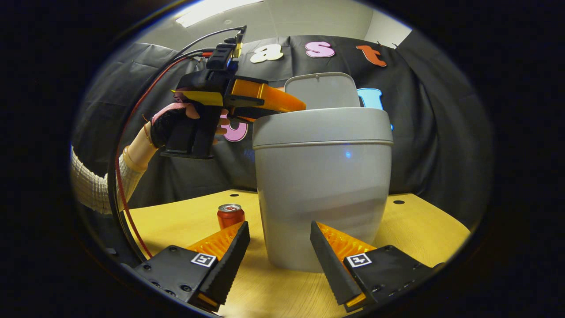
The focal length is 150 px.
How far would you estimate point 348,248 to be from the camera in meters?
0.081

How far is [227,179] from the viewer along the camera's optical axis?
891 millimetres

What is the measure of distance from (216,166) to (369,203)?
891 mm

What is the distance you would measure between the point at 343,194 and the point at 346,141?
68 mm

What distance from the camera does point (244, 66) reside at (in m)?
0.684

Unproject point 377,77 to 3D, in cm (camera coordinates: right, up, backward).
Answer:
(55.9, 57.5, -53.2)

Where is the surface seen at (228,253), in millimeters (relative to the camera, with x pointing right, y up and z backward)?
(-38, -73, -76)

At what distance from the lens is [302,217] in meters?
0.161

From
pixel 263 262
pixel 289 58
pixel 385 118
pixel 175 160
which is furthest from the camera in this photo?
pixel 175 160

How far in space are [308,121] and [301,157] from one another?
0.153 ft

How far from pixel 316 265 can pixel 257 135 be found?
0.242m

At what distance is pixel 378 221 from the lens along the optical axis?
14.5cm

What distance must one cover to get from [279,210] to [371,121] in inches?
6.56

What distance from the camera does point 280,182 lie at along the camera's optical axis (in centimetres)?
16.7

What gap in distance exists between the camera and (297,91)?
0.323m

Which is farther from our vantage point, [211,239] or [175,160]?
[175,160]

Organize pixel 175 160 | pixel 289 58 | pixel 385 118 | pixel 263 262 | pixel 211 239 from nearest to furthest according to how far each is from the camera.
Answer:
pixel 211 239 → pixel 385 118 → pixel 263 262 → pixel 289 58 → pixel 175 160

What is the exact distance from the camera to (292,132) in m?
0.158

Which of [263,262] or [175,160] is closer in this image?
[263,262]

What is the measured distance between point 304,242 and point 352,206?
0.087 meters

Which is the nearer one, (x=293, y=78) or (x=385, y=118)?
(x=385, y=118)

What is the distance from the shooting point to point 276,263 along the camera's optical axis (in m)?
0.192

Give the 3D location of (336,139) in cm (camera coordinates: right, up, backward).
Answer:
(5.9, 2.9, -14.4)
